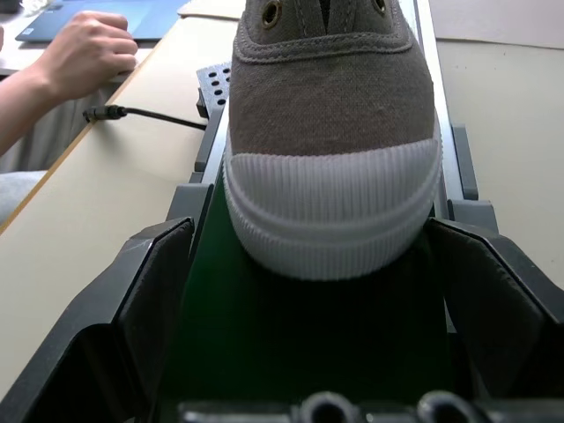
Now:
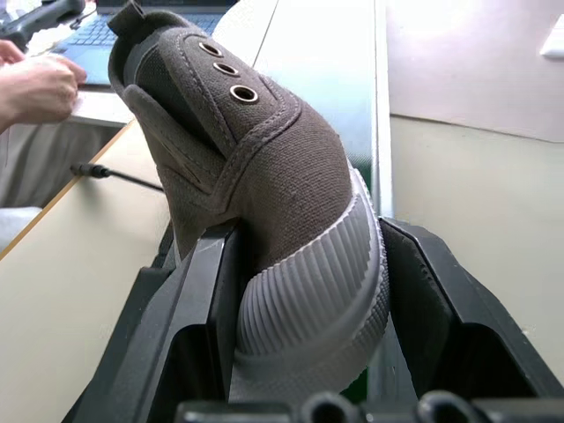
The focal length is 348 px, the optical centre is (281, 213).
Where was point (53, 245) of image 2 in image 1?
[73, 187]
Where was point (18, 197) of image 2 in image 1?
[30, 164]
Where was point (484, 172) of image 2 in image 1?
[531, 88]
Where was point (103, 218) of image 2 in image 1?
[123, 159]
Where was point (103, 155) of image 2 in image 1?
[116, 97]
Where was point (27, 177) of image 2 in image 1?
[37, 143]
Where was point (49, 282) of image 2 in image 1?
[74, 223]
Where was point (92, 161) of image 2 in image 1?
[109, 102]
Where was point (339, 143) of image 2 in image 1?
moved
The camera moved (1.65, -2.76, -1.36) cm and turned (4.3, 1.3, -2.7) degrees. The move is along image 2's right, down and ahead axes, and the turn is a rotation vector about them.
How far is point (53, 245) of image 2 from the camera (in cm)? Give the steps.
Same point in image 1: (73, 187)
Lens distortion: small
Corrected for the turn = (73, 187) rotated by (-4.3, -1.3, 2.7) degrees = (64, 203)
Shift in y = 203 - 245 = -42 px
Pixels from centre = 203 - 213 = -10 px
Depth = (focal length × move down - pixels from centre × move ahead) / shift = (348 × (-2.76) - (-10) × (-1.36)) / (-42) = (-960.48 - 13.6) / (-42) = -974.08 / (-42) = 23.2 cm
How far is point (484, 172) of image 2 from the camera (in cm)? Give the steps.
Same point in image 1: (531, 88)
Lens distortion: too large to triangulate
Estimated depth ≈ 24.6 cm
